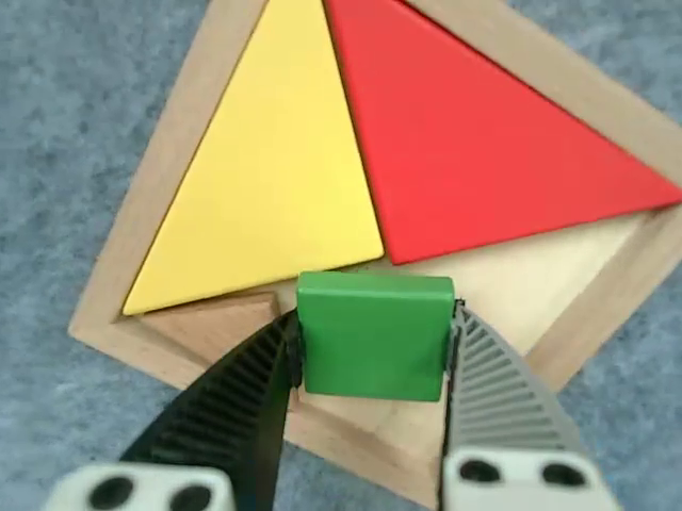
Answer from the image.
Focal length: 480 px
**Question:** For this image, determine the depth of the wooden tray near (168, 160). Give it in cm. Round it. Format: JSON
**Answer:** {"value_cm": 11}

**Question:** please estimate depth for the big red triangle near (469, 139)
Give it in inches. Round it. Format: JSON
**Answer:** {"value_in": 4}

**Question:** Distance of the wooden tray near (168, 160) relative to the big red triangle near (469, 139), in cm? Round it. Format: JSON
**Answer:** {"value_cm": 7}

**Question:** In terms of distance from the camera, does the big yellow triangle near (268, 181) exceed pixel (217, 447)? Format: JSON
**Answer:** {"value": true}

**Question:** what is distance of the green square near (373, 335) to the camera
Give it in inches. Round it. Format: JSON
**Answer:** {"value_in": 5}

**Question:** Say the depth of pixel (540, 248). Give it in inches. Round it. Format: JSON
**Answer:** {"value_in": 5}

